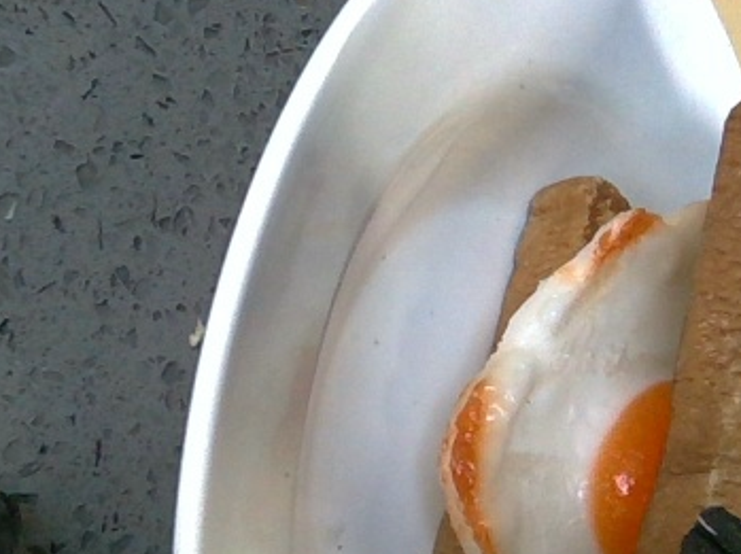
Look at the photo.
1. Of left or right, which half of the picture lacks the fried egg located at (548, 474)?
Left
2. If this photo were flipped vertically, which side would the fried egg located at (548, 474) be on, right or left?
Right
